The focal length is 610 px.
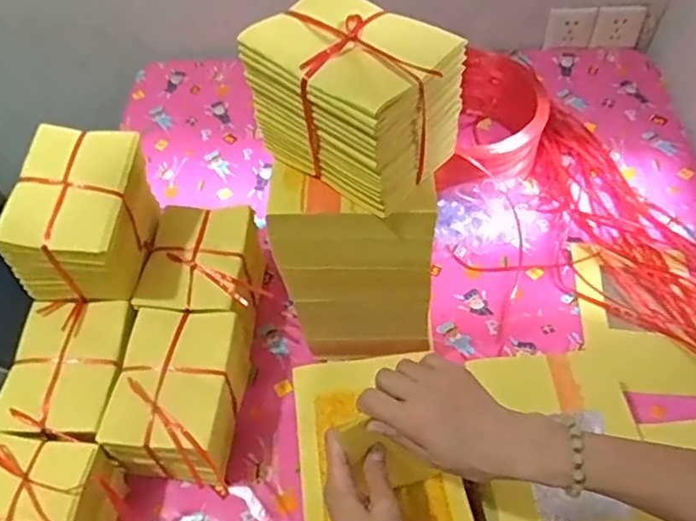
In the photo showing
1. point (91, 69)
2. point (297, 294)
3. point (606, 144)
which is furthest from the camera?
point (91, 69)

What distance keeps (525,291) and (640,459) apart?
399mm

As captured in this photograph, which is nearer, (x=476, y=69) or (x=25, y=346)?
(x=25, y=346)

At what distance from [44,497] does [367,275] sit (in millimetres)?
377

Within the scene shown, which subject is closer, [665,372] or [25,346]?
[25,346]

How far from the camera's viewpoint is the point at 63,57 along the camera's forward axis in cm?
110.1

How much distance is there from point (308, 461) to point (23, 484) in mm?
276

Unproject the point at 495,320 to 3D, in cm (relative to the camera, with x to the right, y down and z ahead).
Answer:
(19.8, 8.1, 82.4)

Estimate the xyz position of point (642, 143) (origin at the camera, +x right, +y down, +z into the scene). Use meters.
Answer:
(0.465, -0.186, 0.964)

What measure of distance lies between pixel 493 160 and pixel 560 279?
18.8 centimetres

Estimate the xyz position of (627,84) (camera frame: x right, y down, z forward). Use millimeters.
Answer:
(468, -297, 1021)

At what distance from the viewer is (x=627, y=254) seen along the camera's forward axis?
853 mm

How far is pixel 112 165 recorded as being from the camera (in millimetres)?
661

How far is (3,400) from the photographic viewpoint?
0.655 m

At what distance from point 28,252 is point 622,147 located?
2.797ft

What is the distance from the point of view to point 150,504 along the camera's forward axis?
0.697m

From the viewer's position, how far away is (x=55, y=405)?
653mm

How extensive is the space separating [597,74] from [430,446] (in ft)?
2.786

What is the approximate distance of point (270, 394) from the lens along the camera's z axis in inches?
30.62

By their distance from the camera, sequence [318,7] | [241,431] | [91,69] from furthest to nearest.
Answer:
[91,69]
[241,431]
[318,7]

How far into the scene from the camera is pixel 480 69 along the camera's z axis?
3.165 feet

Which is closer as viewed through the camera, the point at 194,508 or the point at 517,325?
the point at 194,508

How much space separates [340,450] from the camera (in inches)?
20.16
